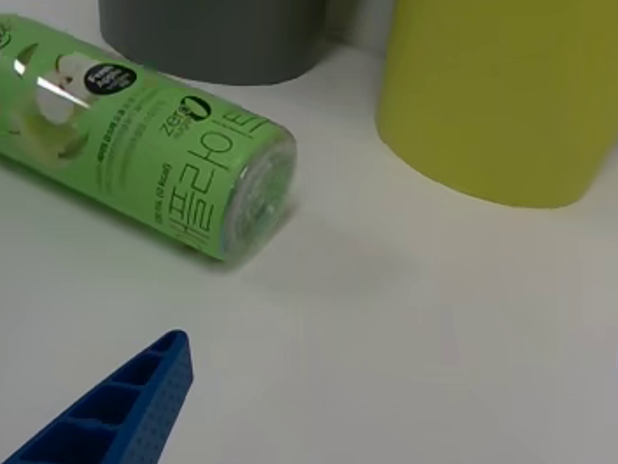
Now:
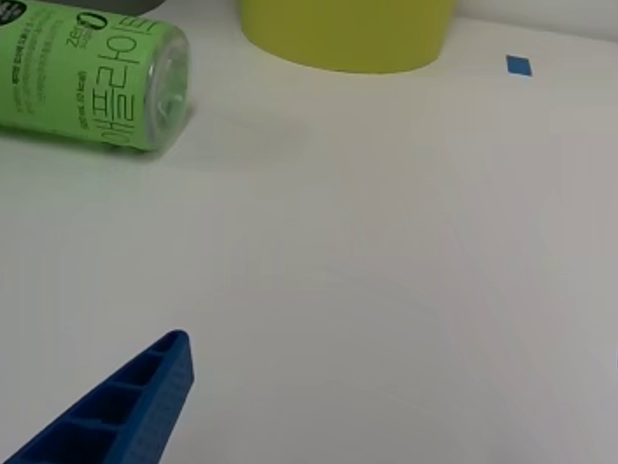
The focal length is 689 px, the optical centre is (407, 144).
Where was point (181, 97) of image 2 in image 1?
[273, 206]
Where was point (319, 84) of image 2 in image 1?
[440, 207]
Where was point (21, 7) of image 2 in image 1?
[131, 78]
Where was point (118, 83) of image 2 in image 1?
[200, 186]
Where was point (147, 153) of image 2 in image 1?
[222, 263]
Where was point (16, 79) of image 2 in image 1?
[101, 157]
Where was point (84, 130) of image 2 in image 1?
[159, 225]
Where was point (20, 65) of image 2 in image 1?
[108, 143]
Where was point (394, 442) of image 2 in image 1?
out of view
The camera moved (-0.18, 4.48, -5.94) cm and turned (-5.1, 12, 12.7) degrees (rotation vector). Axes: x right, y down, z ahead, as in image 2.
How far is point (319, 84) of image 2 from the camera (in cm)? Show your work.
In image 1: (440, 207)
Lens distortion: small
Corrected for the turn = (440, 207) rotated by (5.1, -12, -12.7) degrees = (302, 153)
Disparity in y = 153 - 84 = 69 px
Pixels from centre = 153 - 144 = 9 px
Depth = (focal length * move down - pixels from centre * move ahead) / disparity = (689 * 4.48 - 9 * (-5.94)) / 69 = (3086.72 - (-53.46)) / 69 = 3140.18 / 69 = 45.5 cm
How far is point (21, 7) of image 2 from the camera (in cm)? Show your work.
In image 1: (131, 78)
Lens distortion: small
Corrected for the turn = (131, 78) rotated by (5.1, -12, -12.7) degrees = (-74, 92)
Disparity in x = -74 - 21 = -95 px
Pixels from centre = -74 - 407 = -481 px
Depth = (focal length * move right - pixels from centre * move ahead) / disparity = (689 * (-0.18) - (-481) * (-5.94)) / (-95) = (-124.02 - 2857.14) / (-95) = -2981.16 / (-95) = 31.4 cm
